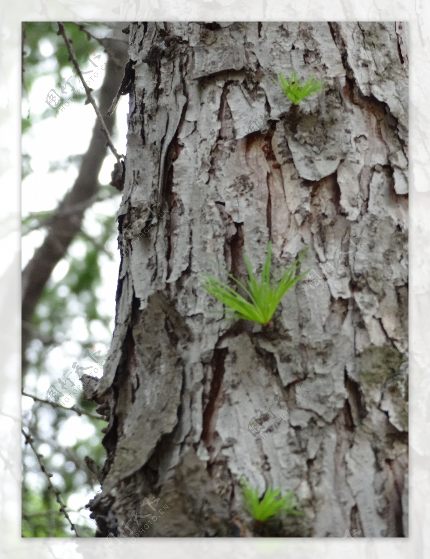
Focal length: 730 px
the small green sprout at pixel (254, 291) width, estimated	5.3 centimetres
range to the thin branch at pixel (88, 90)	50.3 centimetres
